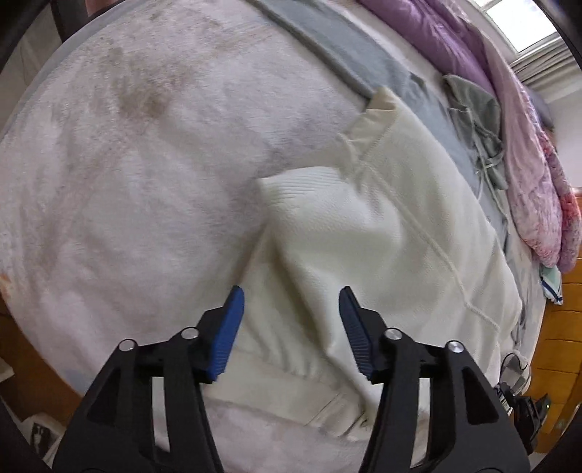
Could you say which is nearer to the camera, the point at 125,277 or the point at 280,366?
the point at 125,277

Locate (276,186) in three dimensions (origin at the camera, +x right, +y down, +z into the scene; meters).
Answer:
(-0.010, -0.032, 0.146)

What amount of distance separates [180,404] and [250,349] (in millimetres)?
137

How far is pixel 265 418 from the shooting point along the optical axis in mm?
165

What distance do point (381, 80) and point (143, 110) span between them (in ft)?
0.995

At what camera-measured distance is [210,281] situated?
16.7 cm

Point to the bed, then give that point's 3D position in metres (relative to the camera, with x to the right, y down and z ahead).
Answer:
[127, 164], at (-0.145, -0.062, 0.152)

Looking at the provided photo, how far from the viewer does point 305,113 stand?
20.6 cm

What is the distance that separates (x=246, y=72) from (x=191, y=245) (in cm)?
18.8

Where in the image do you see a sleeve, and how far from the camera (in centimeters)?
(309, 197), 14.9 centimeters

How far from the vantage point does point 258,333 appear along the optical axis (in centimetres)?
17.3

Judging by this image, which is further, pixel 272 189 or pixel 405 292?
pixel 405 292

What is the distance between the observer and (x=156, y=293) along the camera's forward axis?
5.98 inches

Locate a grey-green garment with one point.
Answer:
(473, 113)

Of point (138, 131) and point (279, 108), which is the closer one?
point (138, 131)

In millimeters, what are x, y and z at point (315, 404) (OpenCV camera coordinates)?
(25, 176, 180)

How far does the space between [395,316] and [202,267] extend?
18.3cm

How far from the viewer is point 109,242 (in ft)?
0.464

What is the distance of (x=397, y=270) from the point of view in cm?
18.8

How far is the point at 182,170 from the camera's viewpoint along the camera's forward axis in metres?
0.168
